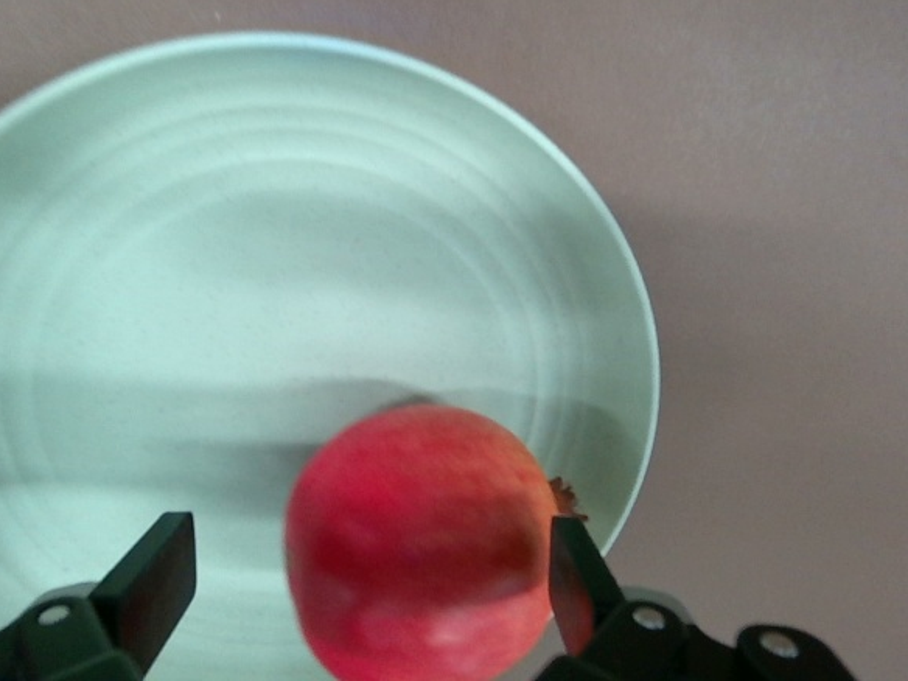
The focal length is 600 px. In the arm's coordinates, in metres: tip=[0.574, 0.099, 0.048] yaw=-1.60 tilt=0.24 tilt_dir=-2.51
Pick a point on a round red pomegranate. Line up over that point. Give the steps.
Round red pomegranate: at (422, 541)
Where the gripper would land: (377, 529)
Offset right in the picture ≈ 0.009 m
Offset up in the picture ≈ 0.011 m
Picture right, in the arm's axes = (cos(yaw), sin(yaw)) = (cos(-1.60), sin(-1.60)) = (-0.029, -1.000)
Picture up, in the arm's axes = (-sin(yaw), cos(yaw)) = (1.000, -0.029)
Move = offset right · picture right + offset up · picture up = 0.009 · (-0.029, -1.000) + 0.011 · (1.000, -0.029) = (0.011, -0.009) m
New position = tip + move = (0.574, 0.099) + (0.011, -0.009) = (0.585, 0.090) m
Distance to move = √(0.011² + (-0.009)²) = 0.014 m
Lined up before the move (within 0.02 m)? 0.014 < 0.02, so yes
